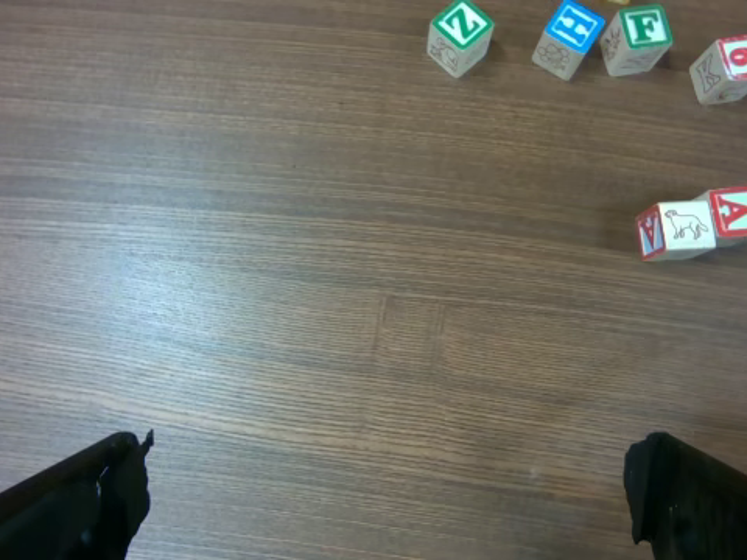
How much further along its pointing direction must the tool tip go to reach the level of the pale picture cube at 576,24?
The gripper's remaining advance to be level with the pale picture cube at 576,24 is 29.0 centimeters.
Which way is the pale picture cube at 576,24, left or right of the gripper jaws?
Relative to my fingers, the pale picture cube at 576,24 is on my right.
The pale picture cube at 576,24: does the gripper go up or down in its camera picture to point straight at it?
For the fingers to point right at the pale picture cube at 576,24, the wrist-cam view says move up.
